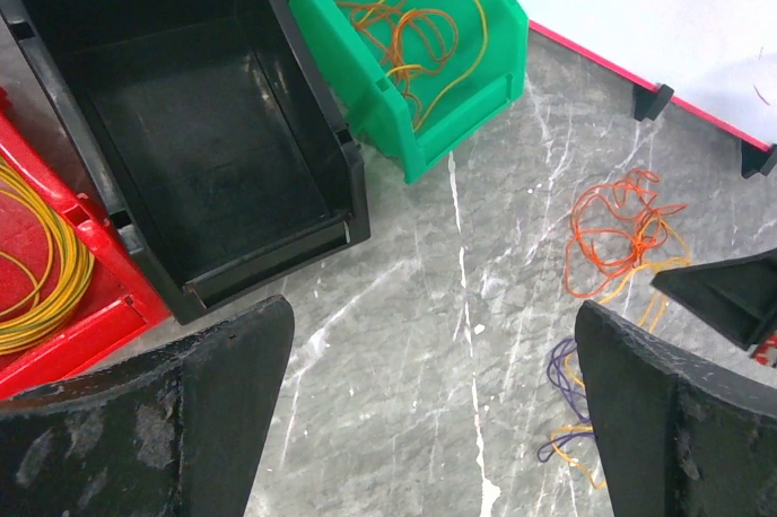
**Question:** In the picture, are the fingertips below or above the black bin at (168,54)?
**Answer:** below

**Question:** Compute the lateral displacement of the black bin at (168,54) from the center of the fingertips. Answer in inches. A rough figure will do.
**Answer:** left: 7 in

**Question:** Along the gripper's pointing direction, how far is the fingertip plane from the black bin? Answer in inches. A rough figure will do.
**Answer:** 8 in

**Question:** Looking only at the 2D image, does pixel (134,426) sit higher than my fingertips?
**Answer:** no

